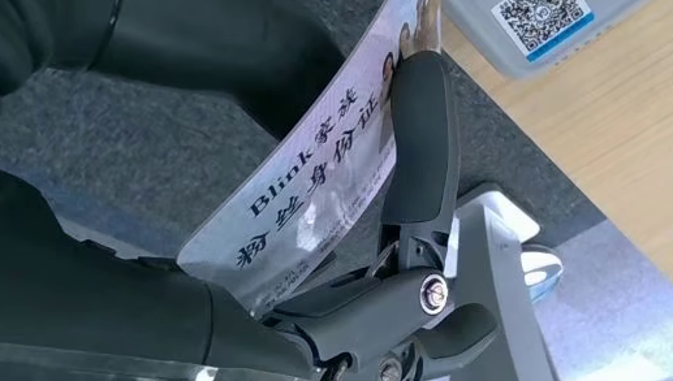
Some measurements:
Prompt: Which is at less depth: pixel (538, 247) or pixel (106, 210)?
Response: Closer: pixel (106, 210)

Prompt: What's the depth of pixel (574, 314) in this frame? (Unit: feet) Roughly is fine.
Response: The camera is 7 ft from pixel (574, 314).

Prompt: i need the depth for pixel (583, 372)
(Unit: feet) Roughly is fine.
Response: Roughly 8 ft from the viewpoint.

